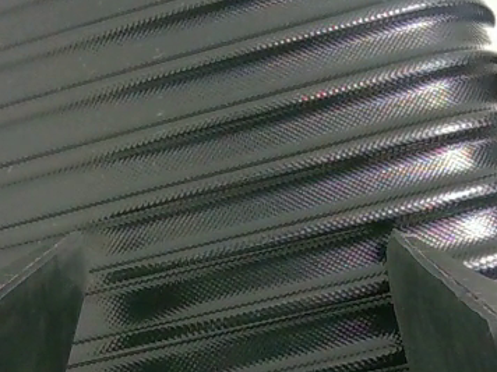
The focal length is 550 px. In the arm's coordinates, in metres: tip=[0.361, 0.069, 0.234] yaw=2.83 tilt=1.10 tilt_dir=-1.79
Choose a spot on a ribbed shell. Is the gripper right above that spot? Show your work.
Ribbed shell: at (228, 123)
Going straight down, the gripper lands at: (246, 251)
Gap right in the image ≈ -0.004 m
Gap up in the image ≈ 0.040 m
Image right, in the arm's axes = (cos(yaw), sin(yaw)) = (cos(2.83), sin(2.83)) = (-0.952, 0.307)
Image up, in the arm's axes = (-sin(yaw), cos(yaw)) = (-0.307, -0.952)
Move = gap right × image right + gap up × image up = -0.004 × (-0.952, 0.307) + 0.040 × (-0.307, -0.952) = (-0.008, -0.039) m
Goal = tip + move = (0.361, 0.069) + (-0.008, -0.039) = (0.353, 0.030) m
Length of the move = √((-0.008)² + (-0.039)²) = 0.040 m
Lined up (within 0.02 m)? 0.040 ≥ 0.02, so no
